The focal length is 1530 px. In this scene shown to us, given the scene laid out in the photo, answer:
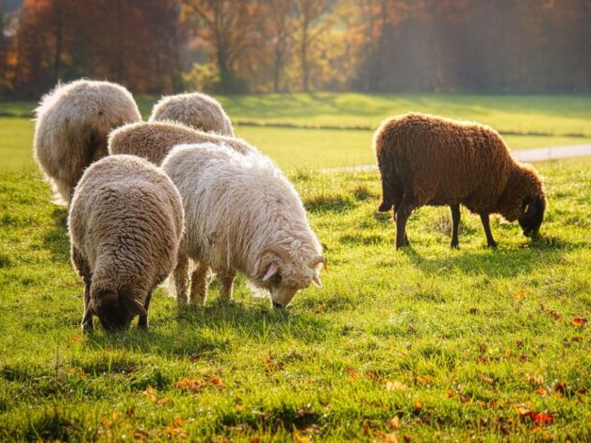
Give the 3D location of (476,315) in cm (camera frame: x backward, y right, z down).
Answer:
(-1509, 179, 93)

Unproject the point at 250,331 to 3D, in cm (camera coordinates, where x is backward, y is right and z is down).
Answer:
(-1445, -43, 104)

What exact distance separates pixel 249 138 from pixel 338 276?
49.9 m

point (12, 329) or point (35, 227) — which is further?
point (35, 227)

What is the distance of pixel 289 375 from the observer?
39.3 ft

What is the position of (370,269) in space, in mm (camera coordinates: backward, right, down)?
(-19827, 980, 619)

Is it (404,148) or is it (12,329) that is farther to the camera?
(404,148)

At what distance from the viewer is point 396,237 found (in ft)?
74.2

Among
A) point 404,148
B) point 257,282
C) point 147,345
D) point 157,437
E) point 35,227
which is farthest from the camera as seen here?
point 35,227

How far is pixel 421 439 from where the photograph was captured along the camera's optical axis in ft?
32.1

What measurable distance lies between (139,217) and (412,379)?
4.51 meters

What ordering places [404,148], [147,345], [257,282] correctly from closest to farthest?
[147,345] → [257,282] → [404,148]

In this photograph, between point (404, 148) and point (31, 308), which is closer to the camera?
point (31, 308)

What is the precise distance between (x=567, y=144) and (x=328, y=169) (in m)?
33.2

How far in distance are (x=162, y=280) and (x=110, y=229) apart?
3.50 feet

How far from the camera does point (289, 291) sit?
1580 cm

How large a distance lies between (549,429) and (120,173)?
753 centimetres

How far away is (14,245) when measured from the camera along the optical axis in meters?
23.7

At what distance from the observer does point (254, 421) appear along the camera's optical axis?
10.4 m

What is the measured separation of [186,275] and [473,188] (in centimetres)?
624

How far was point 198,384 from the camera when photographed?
11767mm

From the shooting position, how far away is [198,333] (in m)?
14.3

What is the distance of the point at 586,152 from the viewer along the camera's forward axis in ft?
202
